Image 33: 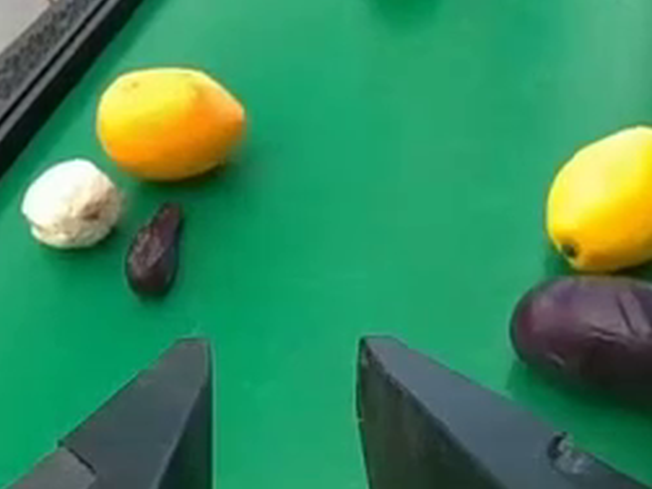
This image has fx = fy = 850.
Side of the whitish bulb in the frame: left.
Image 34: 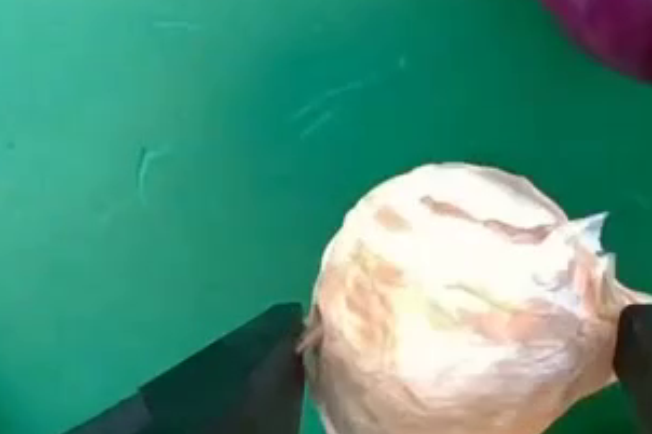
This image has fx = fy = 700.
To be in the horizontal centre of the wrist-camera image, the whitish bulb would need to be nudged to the left.
